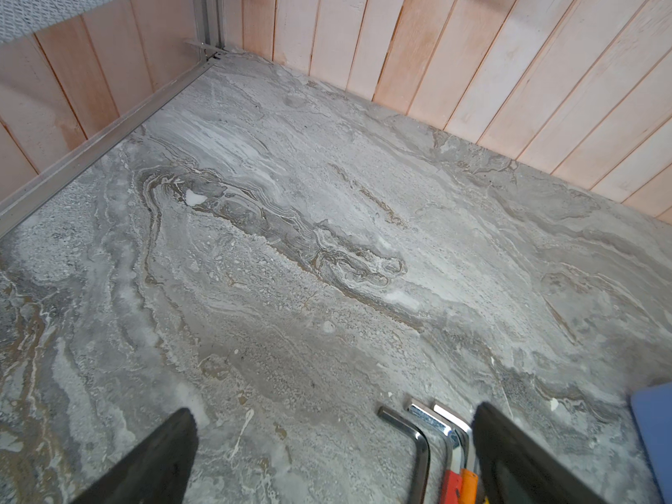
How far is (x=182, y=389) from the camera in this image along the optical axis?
0.197m

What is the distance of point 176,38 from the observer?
440 mm

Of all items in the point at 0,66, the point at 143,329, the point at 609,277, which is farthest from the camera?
the point at 609,277

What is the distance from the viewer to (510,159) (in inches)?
19.07

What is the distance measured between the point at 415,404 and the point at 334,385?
0.067 meters

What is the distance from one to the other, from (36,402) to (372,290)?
0.253m

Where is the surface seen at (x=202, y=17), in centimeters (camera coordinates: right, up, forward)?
(-21.5, 35.3, 46.5)

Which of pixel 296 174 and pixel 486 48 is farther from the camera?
pixel 486 48

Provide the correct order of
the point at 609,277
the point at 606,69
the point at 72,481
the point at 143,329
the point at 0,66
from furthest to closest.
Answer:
the point at 606,69
the point at 609,277
the point at 0,66
the point at 143,329
the point at 72,481

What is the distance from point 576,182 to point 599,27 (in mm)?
230

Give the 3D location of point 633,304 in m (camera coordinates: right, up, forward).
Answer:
(0.377, -0.062, 0.359)

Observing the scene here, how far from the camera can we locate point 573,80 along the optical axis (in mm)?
427

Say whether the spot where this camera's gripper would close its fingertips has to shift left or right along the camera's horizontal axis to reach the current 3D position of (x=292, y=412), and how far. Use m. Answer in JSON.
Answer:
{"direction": "left", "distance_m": 0.030}

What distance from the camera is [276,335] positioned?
0.763 feet

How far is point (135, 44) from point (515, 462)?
21.10 inches

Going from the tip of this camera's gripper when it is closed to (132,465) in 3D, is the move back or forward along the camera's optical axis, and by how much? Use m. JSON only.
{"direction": "back", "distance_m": 0.024}

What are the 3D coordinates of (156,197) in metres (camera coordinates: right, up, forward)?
(-0.177, 0.050, 0.280)

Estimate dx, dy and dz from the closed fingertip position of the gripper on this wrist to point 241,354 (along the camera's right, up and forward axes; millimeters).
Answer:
(-72, -22, 126)

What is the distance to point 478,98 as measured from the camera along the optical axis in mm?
472

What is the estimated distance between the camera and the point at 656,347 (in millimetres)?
327

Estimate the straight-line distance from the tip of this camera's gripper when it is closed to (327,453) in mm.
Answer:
131

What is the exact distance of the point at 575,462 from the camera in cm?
23.3

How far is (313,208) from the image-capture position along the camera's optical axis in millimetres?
320

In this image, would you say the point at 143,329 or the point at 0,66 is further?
the point at 0,66

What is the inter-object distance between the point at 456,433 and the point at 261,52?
0.587m

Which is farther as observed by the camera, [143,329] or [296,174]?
[296,174]

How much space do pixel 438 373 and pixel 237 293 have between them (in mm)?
188
